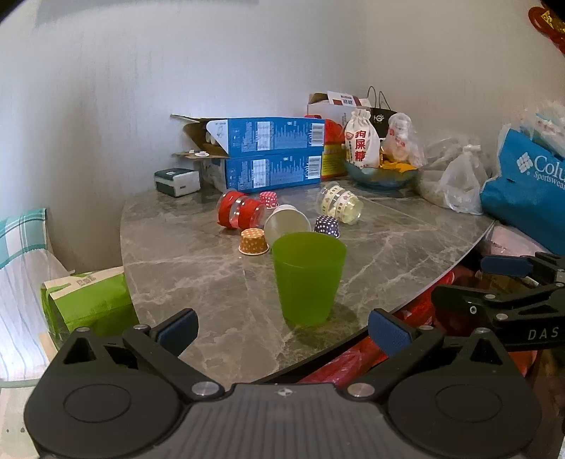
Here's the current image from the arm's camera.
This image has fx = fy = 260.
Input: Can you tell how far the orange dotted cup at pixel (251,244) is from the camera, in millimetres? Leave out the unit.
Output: 400
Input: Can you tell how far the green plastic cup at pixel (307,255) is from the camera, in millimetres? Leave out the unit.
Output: 273
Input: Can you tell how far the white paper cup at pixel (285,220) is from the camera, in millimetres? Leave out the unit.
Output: 391
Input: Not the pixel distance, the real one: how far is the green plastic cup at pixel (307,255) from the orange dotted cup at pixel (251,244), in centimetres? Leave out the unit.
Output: 15
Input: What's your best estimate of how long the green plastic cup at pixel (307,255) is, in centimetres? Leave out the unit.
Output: 10
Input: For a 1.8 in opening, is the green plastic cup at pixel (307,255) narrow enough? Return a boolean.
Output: False
